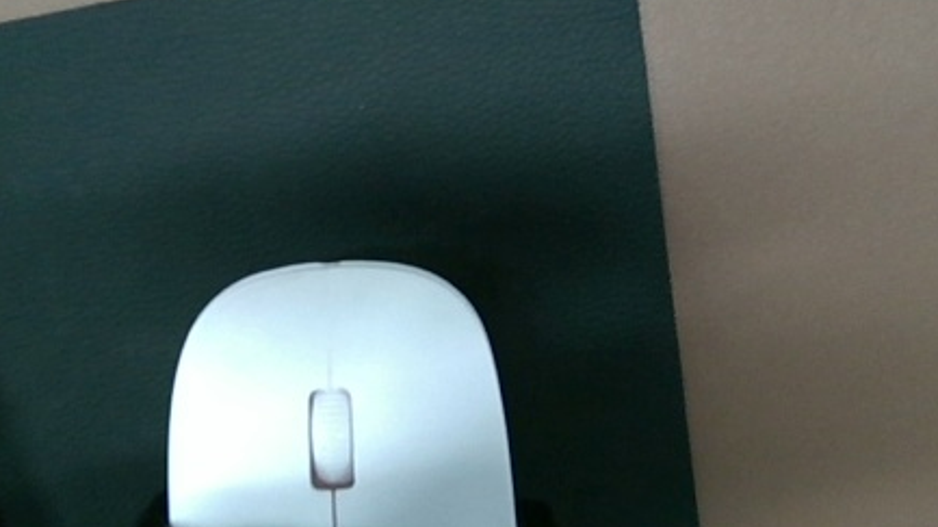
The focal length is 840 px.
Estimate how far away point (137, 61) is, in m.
0.172
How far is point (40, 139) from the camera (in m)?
0.175
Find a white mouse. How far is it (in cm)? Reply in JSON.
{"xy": [341, 469], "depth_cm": 13.5}
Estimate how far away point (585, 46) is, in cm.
16.9
